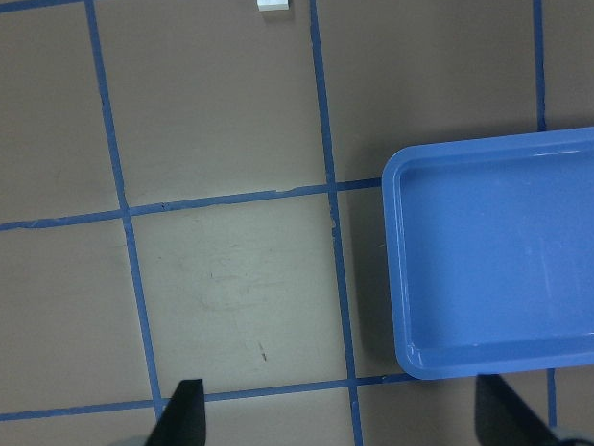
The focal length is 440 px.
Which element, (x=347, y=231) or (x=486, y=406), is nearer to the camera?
(x=486, y=406)

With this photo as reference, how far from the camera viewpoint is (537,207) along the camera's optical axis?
1.661ft

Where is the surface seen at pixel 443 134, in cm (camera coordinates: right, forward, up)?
(16.5, 50.0, 9.9)

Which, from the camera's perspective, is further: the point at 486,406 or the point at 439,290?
the point at 439,290

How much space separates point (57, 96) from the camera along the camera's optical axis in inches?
19.86

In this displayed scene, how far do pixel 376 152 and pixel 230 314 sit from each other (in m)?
0.255

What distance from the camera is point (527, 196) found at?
505 millimetres

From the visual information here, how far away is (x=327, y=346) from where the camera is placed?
1.750 feet

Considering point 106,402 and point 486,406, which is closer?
point 486,406

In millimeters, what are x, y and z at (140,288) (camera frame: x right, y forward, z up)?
(-186, 530, -78)

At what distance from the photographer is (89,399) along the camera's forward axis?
0.549m

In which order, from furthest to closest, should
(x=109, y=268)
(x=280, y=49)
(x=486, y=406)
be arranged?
(x=109, y=268), (x=280, y=49), (x=486, y=406)

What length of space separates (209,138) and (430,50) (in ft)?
0.864

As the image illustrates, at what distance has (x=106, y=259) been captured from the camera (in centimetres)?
52.7

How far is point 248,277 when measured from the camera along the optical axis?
525mm

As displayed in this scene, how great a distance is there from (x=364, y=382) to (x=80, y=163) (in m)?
0.422

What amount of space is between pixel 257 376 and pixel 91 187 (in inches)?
11.69

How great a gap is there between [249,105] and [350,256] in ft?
0.680

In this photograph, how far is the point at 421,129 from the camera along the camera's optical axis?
1.640 ft

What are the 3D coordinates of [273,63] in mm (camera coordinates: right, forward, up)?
(-25, 494, 176)

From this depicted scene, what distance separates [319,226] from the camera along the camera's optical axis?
1.693ft

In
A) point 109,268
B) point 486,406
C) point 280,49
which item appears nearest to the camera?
point 486,406

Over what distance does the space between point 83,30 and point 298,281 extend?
370 mm
